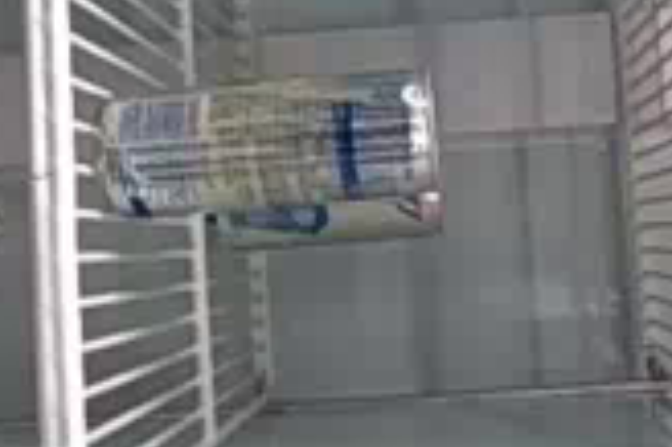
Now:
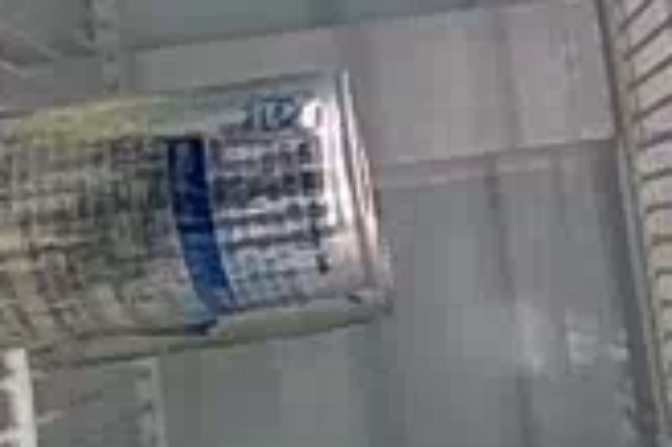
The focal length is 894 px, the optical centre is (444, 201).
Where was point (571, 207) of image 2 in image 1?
[580, 174]
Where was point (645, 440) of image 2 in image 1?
[625, 356]
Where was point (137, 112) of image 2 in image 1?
[315, 85]
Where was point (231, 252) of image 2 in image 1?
[361, 164]
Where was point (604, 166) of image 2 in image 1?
[607, 145]
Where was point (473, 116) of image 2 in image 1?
[509, 100]
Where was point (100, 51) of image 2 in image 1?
[237, 32]
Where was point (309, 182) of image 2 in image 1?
[405, 129]
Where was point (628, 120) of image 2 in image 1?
[627, 113]
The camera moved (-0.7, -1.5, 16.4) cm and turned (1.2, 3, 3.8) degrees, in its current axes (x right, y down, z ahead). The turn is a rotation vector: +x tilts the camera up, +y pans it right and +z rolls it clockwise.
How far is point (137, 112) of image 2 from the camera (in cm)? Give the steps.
Match in image 1: (315, 85)
Lens distortion: small
Without the rotation = (315, 85) rotated by (-1.2, -3, -3.8) degrees = (260, 113)
Disparity in x = 260 - 137 = 123 px
Pixels from centre = 260 - 444 = -184 px
Depth = (focal length * move right - pixels from centre * move ahead) / disparity = (894 * (-0.7) - (-184) * 16.4) / 123 = (-625.8 - (-3017.6)) / 123 = 2391.8 / 123 = 19.4 cm
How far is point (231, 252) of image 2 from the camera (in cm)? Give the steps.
Match in image 1: (361, 164)
Lens distortion: small
Without the rotation = (361, 164) rotated by (-1.2, -3, -3.8) degrees = (312, 190)
Disparity in x = 312 - 231 = 81 px
Pixels from centre = 312 - 444 = -132 px
Depth = (focal length * move right - pixels from centre * move ahead) / disparity = (894 * (-0.7) - (-132) * 16.4) / 81 = (-625.8 - (-2164.8)) / 81 = 1539 / 81 = 19.0 cm
